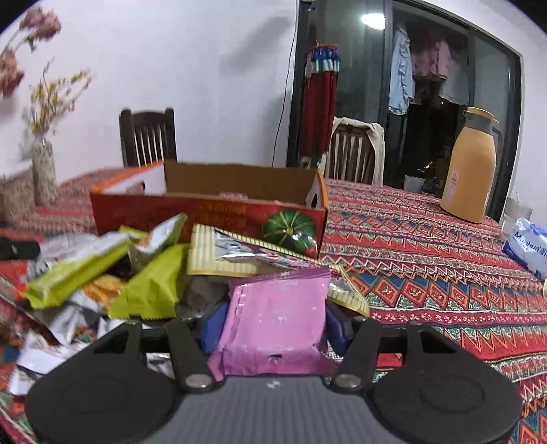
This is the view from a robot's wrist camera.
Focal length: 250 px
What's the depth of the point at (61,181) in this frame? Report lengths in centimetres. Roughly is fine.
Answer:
The depth of the point at (61,181) is 60 cm.
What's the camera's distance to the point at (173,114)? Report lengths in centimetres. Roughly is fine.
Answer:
Along the camera's viewing axis, the point at (173,114) is 124 cm out.
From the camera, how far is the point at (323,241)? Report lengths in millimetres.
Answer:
The distance between the lens and the point at (323,241) is 364 mm.
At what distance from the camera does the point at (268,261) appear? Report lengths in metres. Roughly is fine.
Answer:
Measured from the camera, the point at (268,261) is 0.18 m away.
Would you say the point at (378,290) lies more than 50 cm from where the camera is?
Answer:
No
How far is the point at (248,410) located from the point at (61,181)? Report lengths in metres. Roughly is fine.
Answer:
Measured point to point, the point at (248,410) and the point at (61,181) are 0.93 m apart.
